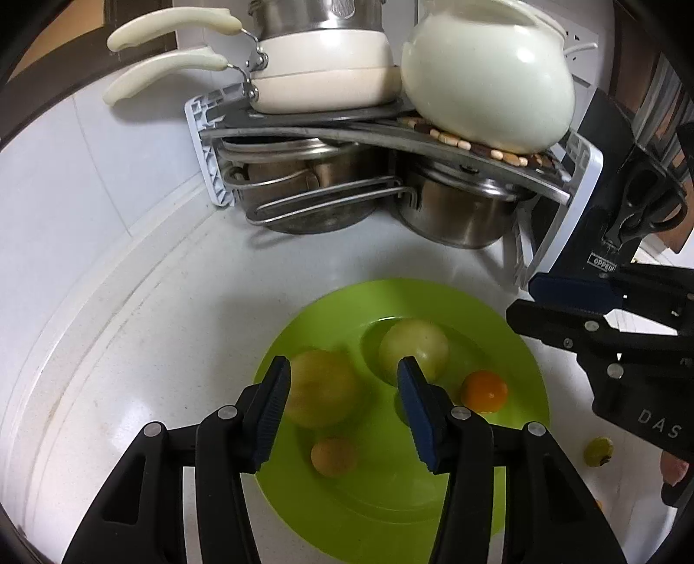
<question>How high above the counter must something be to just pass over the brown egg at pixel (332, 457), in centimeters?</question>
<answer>2.9 cm</answer>
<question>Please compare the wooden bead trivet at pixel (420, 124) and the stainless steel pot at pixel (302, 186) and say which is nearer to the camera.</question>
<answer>the wooden bead trivet</answer>
